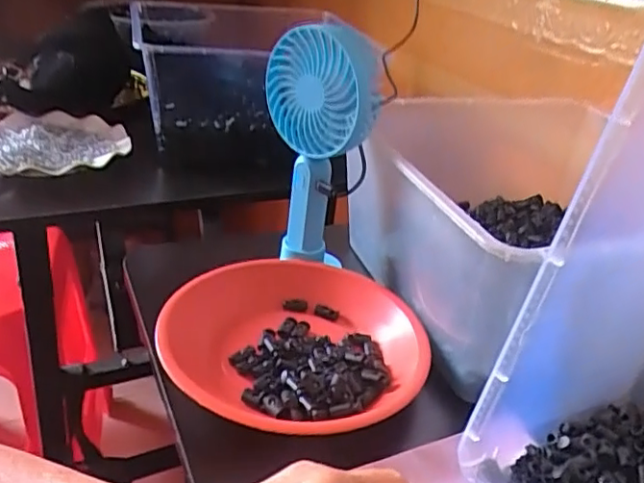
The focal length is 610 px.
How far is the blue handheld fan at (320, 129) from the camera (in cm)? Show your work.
Opposite edges: (321, 22), (330, 265)
Real size ≈ 21.2 cm
Size in the image = √((330 - 321)² + (265 - 22)²) = 243 px
Depth = focal length × real size / size in the image = 610 × 21.2 / 243 = 53.2 cm
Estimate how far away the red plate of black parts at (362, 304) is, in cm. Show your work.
Opposite edges: (156, 324), (430, 369)
Real size ≈ 20.9 cm
Size in the image = √((430 - 156)² + (369 - 324)²) = 278 px
Depth = focal length × real size / size in the image = 610 × 20.9 / 278 = 45.9 cm
